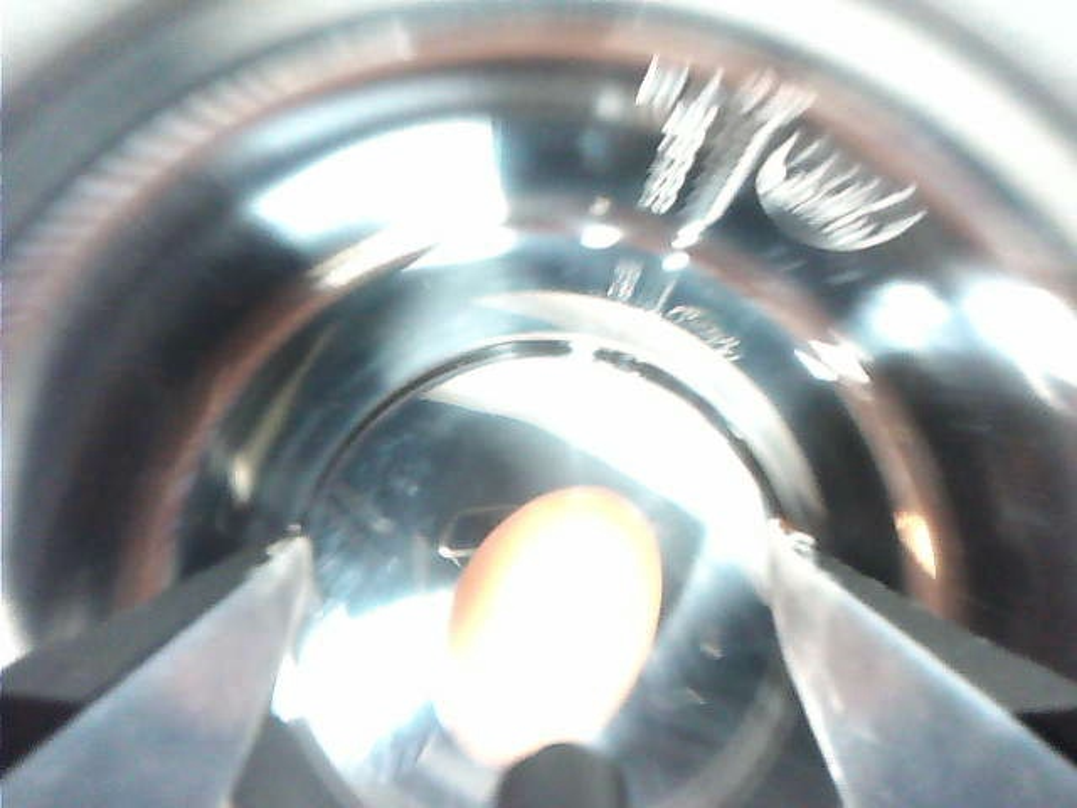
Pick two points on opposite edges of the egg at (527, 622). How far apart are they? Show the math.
Real size ≈ 4.3 cm
Edges: (451, 609), (650, 645)
Apparent size = √((650 − 451)² + (645 − 609)²) = 202 px
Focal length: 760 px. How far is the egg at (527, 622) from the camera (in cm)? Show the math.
Distance = focal length × real size ÷ apparent size = 760 × 4.3 ÷ 202 = 16.2 cm
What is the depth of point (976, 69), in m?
0.130
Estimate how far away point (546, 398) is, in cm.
20.0
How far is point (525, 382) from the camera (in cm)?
19.9
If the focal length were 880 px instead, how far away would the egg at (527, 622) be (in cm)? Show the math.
Distance = focal length × real size ÷ apparent size = 880 × 4.3 ÷ 202 = 18.7 cm
